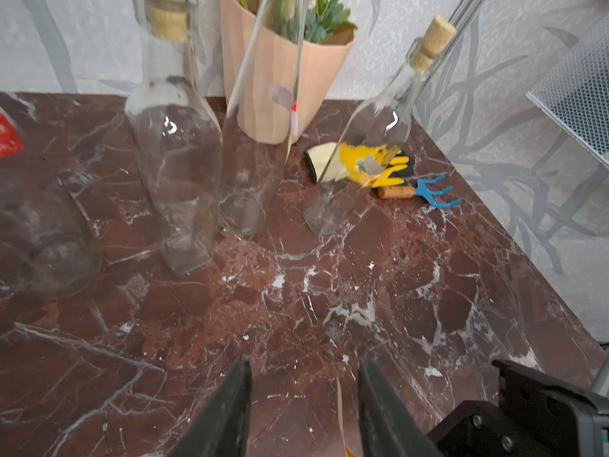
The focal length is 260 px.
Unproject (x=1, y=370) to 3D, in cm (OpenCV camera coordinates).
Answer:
(-26.3, 11.5, 22.2)

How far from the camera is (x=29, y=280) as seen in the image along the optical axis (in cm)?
22.2

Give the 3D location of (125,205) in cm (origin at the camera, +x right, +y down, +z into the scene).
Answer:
(-23.3, -2.9, 33.1)

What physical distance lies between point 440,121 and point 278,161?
26.46 inches

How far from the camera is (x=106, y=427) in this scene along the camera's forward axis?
0.226 m

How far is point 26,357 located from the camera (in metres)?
0.231

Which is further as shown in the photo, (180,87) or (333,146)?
(333,146)

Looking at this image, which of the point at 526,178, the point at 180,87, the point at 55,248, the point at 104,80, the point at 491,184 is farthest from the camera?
the point at 491,184

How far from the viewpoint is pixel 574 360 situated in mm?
457

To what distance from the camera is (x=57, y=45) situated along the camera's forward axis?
1.189 feet

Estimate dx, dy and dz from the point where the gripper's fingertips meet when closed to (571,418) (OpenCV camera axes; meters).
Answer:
(0.135, 0.040, 0.035)

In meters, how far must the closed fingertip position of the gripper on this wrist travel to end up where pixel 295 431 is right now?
0.230

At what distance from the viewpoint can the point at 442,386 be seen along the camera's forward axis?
1.147 feet

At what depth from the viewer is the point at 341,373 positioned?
31.5 cm

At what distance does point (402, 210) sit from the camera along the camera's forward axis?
51.0cm

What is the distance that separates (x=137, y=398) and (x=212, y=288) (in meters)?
0.118

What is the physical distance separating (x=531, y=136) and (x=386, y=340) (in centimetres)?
57.9

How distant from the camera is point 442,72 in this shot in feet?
2.345

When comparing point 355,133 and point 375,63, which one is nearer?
point 355,133

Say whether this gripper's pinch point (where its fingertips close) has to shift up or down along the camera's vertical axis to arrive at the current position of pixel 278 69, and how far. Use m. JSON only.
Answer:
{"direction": "up", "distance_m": 0.170}

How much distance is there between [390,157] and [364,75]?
479 mm

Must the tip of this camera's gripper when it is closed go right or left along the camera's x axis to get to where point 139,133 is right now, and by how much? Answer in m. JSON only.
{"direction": "left", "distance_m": 0.106}

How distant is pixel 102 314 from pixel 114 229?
97 mm

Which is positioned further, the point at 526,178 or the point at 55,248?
the point at 526,178

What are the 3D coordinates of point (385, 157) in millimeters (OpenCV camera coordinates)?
(93, -76, 293)

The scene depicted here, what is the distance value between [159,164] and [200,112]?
0.144ft

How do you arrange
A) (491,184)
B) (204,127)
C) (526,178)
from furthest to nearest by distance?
(491,184) > (526,178) > (204,127)
